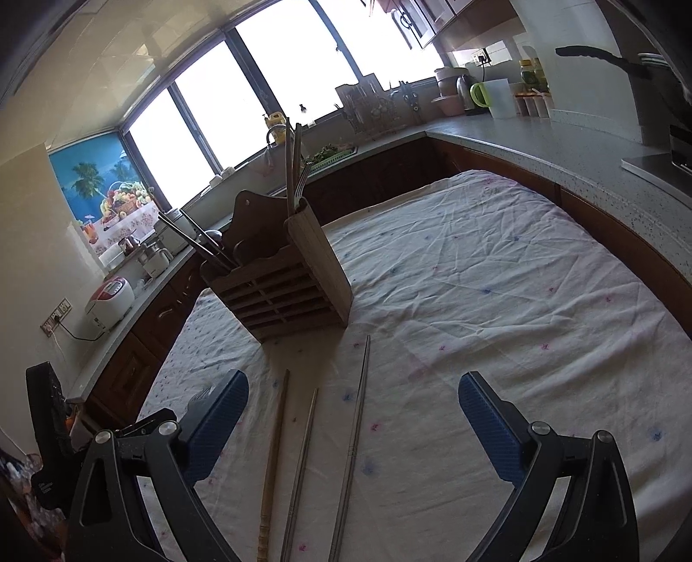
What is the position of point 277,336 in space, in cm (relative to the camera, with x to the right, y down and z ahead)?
(-10.2, 5.5, 35.4)

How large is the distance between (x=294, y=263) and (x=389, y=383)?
0.147 meters

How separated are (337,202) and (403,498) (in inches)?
50.55

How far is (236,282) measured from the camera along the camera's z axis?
0.959 ft

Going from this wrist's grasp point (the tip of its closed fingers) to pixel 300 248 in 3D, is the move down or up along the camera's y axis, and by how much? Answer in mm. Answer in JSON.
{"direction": "up", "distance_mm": 83}

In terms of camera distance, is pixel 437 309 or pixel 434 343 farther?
pixel 437 309

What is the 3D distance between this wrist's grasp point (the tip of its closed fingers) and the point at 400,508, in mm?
110

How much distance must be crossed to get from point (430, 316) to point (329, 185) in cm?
112.1

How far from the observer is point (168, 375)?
41.4 cm

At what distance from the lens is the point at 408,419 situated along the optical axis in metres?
0.189

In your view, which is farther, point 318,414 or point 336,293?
point 336,293

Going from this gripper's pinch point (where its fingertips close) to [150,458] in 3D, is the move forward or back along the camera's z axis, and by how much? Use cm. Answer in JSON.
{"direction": "back", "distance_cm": 8.0}

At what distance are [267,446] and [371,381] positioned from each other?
122 millimetres

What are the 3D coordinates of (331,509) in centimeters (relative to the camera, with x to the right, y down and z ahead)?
(-1.5, 15.8, 15.1)

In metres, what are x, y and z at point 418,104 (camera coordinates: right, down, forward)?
(0.390, -1.120, 1.224)

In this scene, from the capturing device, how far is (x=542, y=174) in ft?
1.059

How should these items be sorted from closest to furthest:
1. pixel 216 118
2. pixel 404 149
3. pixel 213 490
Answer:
pixel 213 490 → pixel 404 149 → pixel 216 118

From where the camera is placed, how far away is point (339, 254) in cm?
46.2

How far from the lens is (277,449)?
0.212 metres

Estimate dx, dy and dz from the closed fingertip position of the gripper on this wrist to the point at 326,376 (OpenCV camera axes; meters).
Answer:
(-0.027, 0.044, 0.133)

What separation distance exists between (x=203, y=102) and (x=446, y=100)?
1814mm

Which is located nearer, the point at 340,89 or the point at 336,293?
the point at 336,293

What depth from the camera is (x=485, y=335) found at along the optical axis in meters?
0.212

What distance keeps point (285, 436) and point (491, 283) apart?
25.8 centimetres

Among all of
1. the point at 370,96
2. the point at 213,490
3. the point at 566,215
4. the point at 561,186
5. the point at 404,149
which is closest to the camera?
the point at 213,490

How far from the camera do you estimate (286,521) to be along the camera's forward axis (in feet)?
0.496

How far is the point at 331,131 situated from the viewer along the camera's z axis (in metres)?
1.479
